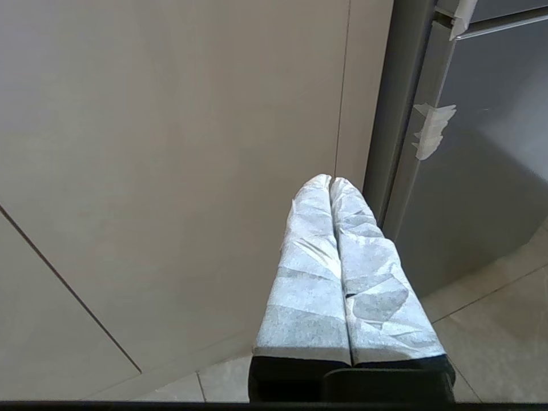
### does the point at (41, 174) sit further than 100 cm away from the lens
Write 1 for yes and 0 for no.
0

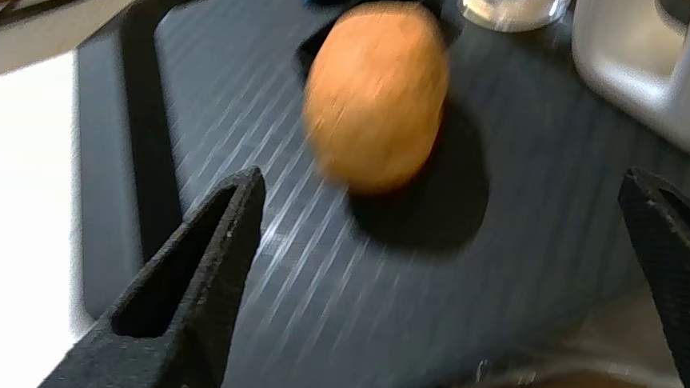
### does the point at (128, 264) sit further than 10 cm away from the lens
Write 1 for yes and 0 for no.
1

